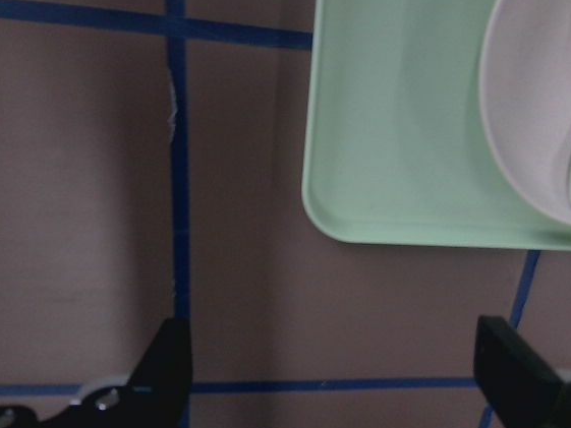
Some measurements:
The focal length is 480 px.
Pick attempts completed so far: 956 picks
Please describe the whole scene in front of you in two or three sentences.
I'm looking down at a brownish surface crossed by dark blue lines. A pale green, tray-like item with rounded corners is at the top right, with a pale, rounded item on it that runs out of view. Dark shapes that are probably my gripper's fingers show at the bottom left and right.
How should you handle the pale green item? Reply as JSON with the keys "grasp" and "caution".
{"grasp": "hold it by the rim and keep it level", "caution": "the pale item on it could slide off if it tilts"}
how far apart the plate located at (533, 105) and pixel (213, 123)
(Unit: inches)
7.6 in
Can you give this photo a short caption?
Tableware on a blue-lined surface
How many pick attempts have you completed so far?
956 picks
